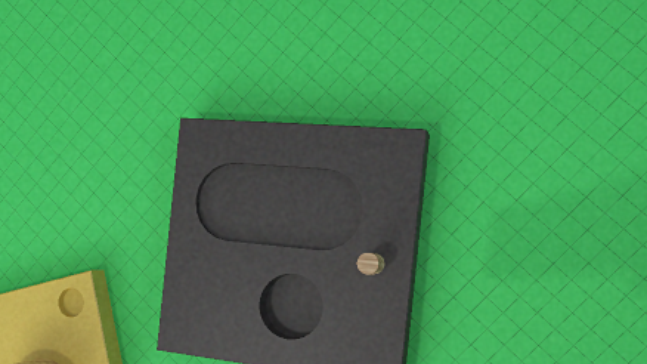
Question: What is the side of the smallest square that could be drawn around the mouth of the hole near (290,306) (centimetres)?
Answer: 3 cm

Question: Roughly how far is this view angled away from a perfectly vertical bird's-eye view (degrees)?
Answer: 15 degrees

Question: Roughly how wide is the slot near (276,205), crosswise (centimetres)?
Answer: 3 cm

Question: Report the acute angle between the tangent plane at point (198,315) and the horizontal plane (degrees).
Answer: 0 degrees

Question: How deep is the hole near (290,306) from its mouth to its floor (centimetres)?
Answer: 1 cm

